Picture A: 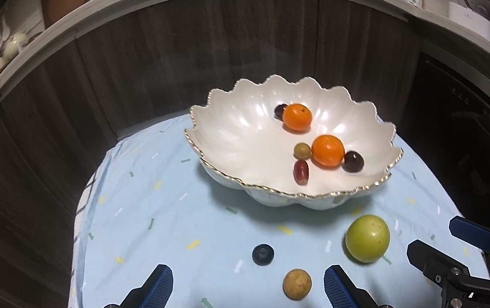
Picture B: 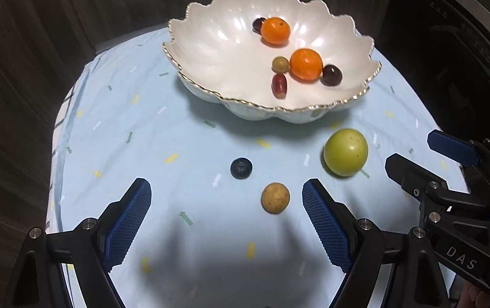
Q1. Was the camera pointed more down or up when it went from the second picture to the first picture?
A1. up

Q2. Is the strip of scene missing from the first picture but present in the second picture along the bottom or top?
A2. bottom

